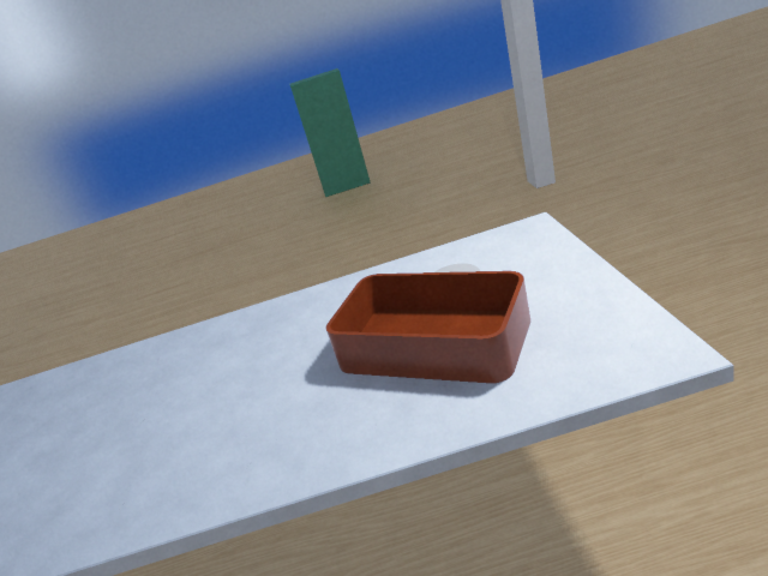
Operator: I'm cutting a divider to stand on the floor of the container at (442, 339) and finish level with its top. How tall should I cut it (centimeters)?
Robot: 7.3 cm
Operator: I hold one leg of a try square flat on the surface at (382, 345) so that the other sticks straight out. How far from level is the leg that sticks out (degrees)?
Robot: 0 degrees
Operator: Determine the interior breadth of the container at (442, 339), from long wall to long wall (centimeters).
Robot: 16.7 cm
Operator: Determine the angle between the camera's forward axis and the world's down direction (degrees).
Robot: 61 degrees
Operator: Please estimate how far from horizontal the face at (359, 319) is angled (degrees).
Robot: 89 degrees
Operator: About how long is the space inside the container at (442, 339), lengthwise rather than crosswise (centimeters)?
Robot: 27.7 cm
